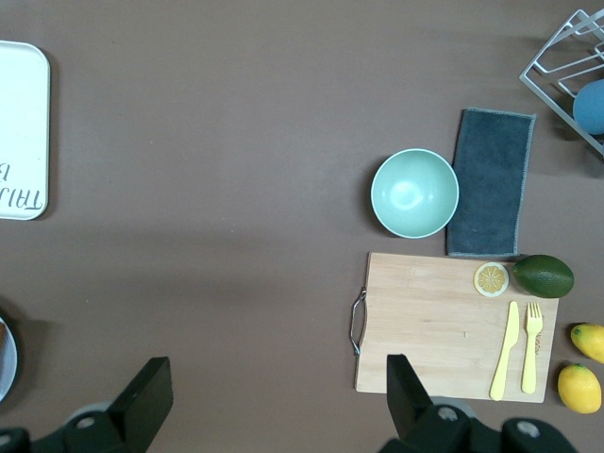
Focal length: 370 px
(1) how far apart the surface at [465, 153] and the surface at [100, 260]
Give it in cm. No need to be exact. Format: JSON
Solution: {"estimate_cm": 61}
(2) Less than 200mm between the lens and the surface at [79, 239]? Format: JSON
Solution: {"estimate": false}
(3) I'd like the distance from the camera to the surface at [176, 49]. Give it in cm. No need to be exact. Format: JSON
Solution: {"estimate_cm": 56}
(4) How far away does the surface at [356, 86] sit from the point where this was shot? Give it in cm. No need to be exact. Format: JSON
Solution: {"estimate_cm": 58}
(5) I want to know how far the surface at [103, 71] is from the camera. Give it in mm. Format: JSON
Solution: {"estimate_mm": 558}
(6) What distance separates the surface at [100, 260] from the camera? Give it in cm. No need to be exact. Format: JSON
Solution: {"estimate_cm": 58}
